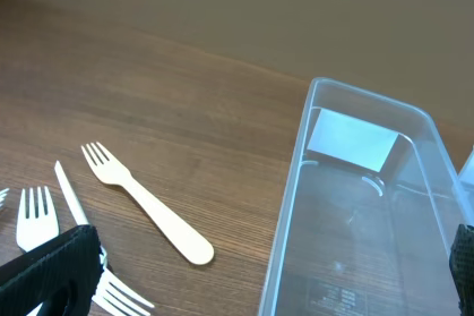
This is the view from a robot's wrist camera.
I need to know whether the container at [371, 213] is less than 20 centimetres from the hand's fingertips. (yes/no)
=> no
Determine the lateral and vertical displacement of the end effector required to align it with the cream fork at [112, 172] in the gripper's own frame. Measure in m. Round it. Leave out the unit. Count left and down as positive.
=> [0.15, 0.12]
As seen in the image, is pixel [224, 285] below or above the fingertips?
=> below
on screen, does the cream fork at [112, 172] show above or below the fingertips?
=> above
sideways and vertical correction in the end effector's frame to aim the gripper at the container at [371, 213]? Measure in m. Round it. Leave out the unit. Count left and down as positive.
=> [-0.10, 0.19]
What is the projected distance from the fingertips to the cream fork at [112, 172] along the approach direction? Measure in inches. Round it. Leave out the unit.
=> 8
